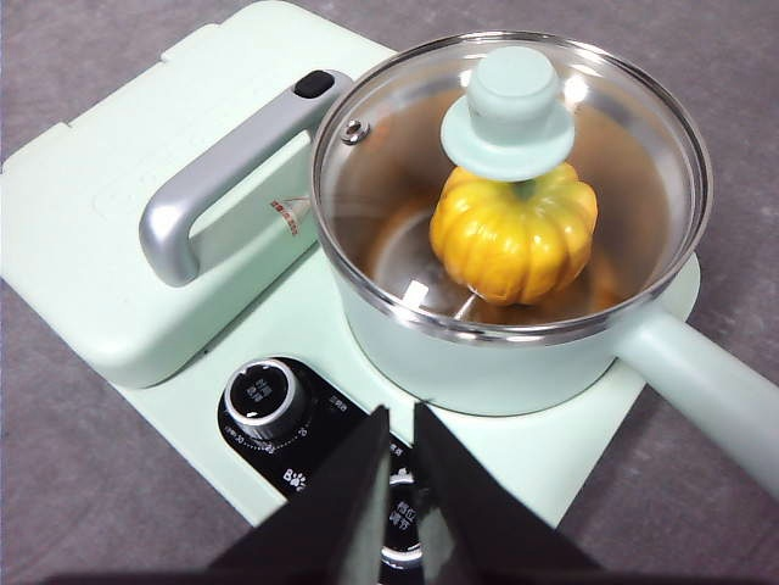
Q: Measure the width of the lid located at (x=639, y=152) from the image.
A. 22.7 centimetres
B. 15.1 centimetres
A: B
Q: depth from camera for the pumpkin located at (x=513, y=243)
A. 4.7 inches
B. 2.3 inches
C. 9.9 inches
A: C
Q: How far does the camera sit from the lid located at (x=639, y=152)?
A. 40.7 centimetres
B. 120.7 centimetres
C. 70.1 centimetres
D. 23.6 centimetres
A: D
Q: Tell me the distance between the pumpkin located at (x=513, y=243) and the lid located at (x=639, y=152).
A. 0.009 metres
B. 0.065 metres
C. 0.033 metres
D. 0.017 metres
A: B
